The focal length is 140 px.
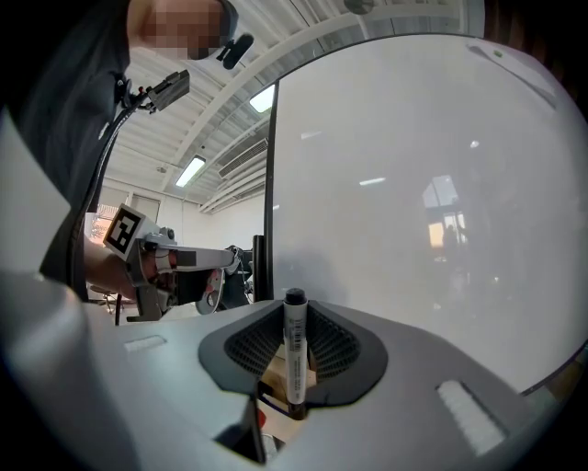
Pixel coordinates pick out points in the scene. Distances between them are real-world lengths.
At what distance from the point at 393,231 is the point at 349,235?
0.057 m

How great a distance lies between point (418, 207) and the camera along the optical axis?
13.8cm

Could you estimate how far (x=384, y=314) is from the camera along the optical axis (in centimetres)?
14.3

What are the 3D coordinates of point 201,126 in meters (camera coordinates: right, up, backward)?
(-1.198, 1.338, -1.295)

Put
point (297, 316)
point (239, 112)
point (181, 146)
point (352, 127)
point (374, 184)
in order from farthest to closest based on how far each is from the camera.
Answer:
point (181, 146) > point (239, 112) > point (352, 127) > point (374, 184) > point (297, 316)

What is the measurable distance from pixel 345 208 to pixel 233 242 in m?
3.356

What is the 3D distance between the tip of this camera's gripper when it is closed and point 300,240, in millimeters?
118

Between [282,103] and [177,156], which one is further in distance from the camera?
[177,156]

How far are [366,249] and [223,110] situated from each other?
7.147 feet

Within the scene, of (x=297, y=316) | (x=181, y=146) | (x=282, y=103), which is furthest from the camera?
(x=181, y=146)

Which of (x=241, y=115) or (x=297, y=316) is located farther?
(x=241, y=115)

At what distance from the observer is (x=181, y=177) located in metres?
2.027

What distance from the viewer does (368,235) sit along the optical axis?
0.549 feet

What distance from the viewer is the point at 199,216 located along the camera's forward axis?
3.518 meters

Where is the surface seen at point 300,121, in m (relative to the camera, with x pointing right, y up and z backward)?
(0.010, 0.237, -0.252)

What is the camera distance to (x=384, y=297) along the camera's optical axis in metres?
0.147

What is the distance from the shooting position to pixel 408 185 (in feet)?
0.480

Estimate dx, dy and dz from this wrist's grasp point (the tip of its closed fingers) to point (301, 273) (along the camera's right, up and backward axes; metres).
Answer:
(0.015, -0.011, -0.102)

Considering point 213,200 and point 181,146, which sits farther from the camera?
point 213,200

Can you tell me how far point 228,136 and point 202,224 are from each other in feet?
9.076

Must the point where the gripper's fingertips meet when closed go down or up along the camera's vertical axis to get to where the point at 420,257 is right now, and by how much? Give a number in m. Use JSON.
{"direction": "up", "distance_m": 0.023}

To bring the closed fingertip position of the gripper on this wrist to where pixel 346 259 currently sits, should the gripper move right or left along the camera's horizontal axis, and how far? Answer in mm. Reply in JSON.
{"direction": "right", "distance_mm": 75}

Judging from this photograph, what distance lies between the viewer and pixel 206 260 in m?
0.168

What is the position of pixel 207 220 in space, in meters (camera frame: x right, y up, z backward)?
(-2.640, 0.351, -3.683)

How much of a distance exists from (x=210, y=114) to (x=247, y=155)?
810 millimetres

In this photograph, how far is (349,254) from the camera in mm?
177

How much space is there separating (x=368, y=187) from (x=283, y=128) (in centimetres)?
24.2
